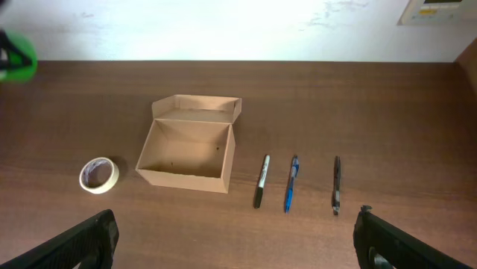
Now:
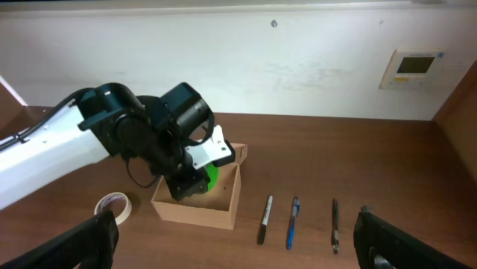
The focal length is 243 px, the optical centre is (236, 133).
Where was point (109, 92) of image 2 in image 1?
moved
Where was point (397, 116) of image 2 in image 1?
[414, 59]
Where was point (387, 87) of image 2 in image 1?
[408, 22]
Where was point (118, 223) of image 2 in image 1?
[107, 190]
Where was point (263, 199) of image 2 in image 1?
[259, 159]
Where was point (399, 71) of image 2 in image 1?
[426, 1]
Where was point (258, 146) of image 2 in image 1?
[253, 98]
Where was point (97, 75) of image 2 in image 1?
[61, 19]
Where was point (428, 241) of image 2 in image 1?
[434, 200]
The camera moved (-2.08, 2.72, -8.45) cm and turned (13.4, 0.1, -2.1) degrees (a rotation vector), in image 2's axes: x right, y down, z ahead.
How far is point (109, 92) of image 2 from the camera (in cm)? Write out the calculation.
Same point in image 1: it moved, so can't triangulate
Depth ~ 28.5 cm
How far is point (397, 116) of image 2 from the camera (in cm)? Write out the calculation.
Same point in image 1: (414, 59)
Lens distortion: small
Without the rotation = (414, 59) rotated by (-13.4, -0.1, 2.1) degrees = (408, 124)
Shift in x = 408 - 397 = 11 px
Pixels from centre = 408 - 236 = 172 px
Depth = (focal length * move right - pixels from centre * move ahead) / shift = (243 * (-2.08) - 172 * (-8.45)) / 11 = (-505.44 - (-1453.4)) / 11 = 947.96 / 11 = 86.2 cm
